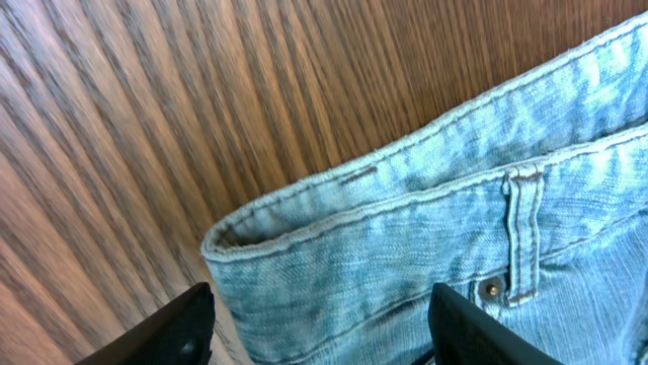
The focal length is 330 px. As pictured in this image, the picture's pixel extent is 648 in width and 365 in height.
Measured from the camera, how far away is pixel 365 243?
0.09 m

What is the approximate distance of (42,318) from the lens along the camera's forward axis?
94 millimetres

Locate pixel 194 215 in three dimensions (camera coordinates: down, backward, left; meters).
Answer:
(0.009, -0.094, 0.037)

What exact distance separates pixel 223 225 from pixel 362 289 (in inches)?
1.73

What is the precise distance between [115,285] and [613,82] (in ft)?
0.55

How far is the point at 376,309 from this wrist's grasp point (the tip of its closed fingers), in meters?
0.02

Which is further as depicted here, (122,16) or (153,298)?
(153,298)

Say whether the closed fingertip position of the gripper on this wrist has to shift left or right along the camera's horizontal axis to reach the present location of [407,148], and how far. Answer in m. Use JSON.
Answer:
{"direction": "right", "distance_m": 0.024}

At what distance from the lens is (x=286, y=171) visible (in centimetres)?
9.7

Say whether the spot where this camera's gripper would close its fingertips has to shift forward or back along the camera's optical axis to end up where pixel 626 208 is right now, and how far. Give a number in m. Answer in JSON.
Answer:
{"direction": "forward", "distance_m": 0.022}

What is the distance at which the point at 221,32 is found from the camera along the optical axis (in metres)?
0.08

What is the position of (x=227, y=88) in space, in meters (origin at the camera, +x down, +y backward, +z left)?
(-0.024, -0.085, 0.025)

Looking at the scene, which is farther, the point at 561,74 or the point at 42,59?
the point at 561,74

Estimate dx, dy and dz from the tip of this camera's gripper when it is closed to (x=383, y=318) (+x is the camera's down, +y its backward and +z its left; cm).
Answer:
(1.0, -1.0, -2.0)

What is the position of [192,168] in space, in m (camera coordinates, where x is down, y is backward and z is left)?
(-0.004, -0.090, 0.036)

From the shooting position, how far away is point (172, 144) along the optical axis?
86mm

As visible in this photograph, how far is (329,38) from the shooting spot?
8.6 cm

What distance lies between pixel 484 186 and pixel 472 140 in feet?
0.05

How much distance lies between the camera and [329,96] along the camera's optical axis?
0.09m

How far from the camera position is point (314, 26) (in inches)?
3.32

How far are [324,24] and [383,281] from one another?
0.242 ft

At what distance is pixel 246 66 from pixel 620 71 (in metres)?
0.12

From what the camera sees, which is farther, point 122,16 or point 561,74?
point 561,74

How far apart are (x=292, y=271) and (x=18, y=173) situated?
71 mm

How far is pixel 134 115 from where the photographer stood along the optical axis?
81 mm
